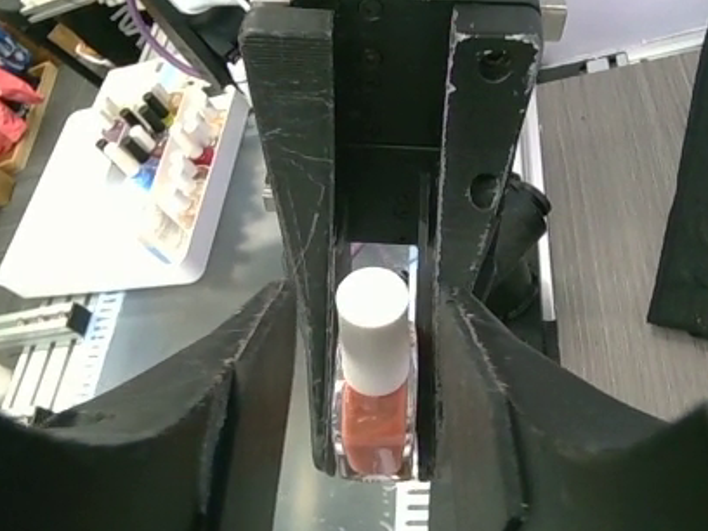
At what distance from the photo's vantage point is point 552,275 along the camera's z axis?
22.08 inches

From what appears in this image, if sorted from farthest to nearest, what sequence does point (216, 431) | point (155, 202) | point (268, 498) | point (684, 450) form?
point (155, 202), point (268, 498), point (216, 431), point (684, 450)

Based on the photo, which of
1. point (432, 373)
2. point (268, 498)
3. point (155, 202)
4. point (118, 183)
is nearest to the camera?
point (268, 498)

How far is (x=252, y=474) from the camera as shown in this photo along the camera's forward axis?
94mm

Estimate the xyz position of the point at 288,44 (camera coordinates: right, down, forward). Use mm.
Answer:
(-15, -50, 150)

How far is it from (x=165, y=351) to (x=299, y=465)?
0.669ft

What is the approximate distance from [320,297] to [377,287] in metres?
0.038

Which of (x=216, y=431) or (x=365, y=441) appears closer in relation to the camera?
(x=216, y=431)

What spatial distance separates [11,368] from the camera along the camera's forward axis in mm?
778

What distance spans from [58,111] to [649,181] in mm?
2512

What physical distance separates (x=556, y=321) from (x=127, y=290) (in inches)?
18.31

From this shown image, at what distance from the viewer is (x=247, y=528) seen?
9.1cm

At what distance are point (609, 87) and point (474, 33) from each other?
547 mm

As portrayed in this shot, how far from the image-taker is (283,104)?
0.160m

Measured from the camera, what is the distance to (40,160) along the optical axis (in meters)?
2.498

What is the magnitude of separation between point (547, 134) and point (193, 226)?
0.367 metres

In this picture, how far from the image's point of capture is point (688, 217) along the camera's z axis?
0.526 meters

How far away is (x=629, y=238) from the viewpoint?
0.547 m

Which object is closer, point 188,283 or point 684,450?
point 684,450

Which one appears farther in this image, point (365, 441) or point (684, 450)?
point (365, 441)

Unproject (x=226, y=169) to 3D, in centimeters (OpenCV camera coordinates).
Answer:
(-14.4, -11.0, 76.9)

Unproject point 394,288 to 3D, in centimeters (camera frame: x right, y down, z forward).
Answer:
(0.9, 0.5, 14.3)

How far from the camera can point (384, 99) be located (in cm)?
17.8
